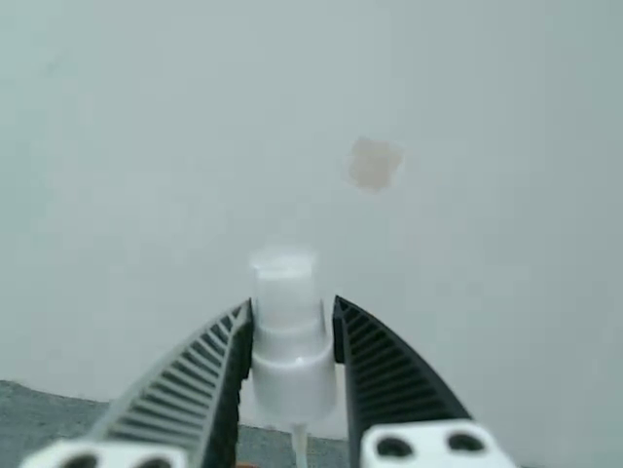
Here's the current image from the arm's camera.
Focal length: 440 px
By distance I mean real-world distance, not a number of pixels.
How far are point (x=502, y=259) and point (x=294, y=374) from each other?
Roughly 582 millimetres in a straight line.
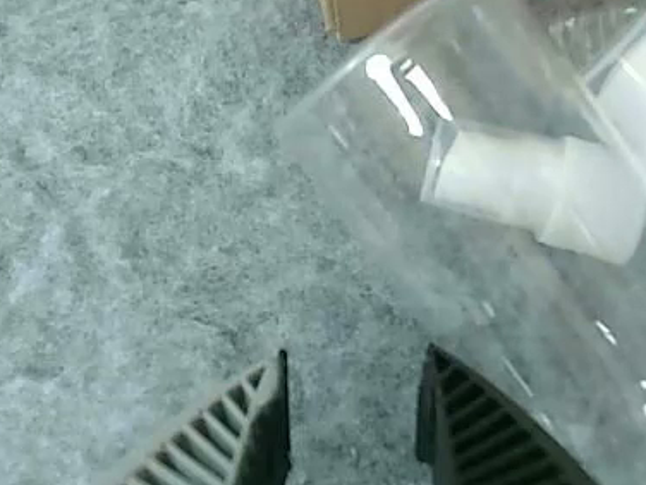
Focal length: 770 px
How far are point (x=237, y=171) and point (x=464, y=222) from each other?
Roughly 48 millimetres in a straight line.
